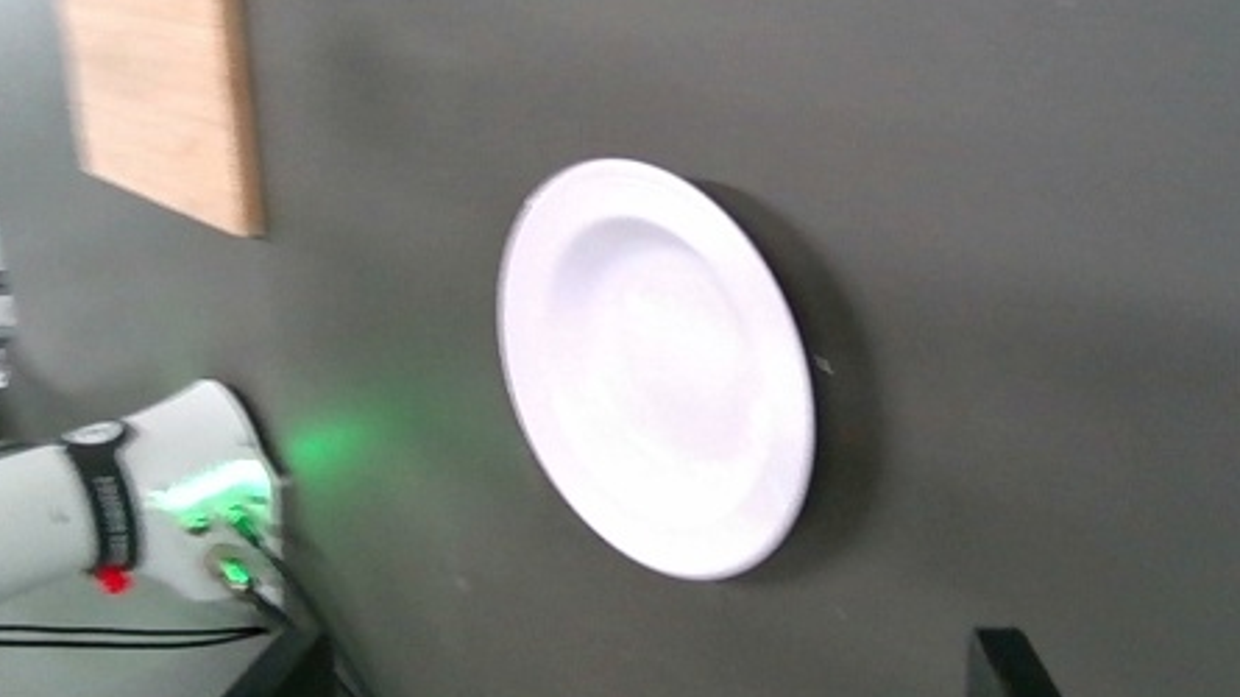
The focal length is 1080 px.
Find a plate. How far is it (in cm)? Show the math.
Location: (653, 369)
Endpoints: (558, 172), (754, 564)
Span in pixels = sqrt((754 - 558)^2 + (564 - 172)^2) = 438 px
True span ≈ 21.9 cm
Depth = focal length * true span / span in pixels = 1080 * 21.9 / 438 = 54.0 cm
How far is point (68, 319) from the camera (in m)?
1.260
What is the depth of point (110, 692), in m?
0.943
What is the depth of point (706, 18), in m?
0.511
